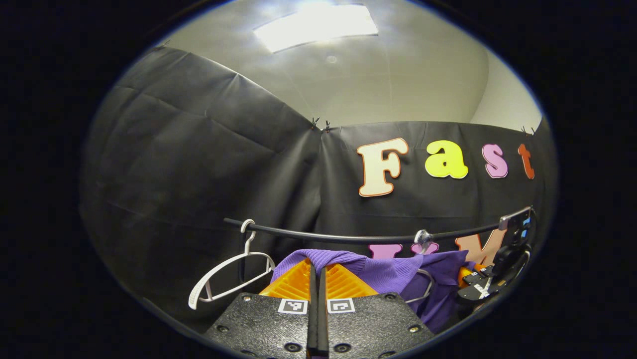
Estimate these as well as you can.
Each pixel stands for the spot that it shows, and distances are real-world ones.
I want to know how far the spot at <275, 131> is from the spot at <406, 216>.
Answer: 703 mm
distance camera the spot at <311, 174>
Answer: 806 mm
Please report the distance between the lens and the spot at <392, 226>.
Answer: 597 mm
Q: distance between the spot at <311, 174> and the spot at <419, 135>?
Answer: 625 mm
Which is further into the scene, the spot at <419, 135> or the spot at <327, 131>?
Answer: The spot at <327, 131>
